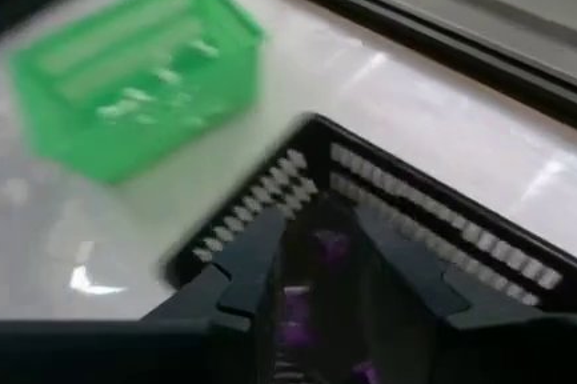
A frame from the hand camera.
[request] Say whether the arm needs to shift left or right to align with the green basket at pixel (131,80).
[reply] Left, that's it.
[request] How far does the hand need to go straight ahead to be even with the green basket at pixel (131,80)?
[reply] Approx. 24.1 centimeters.
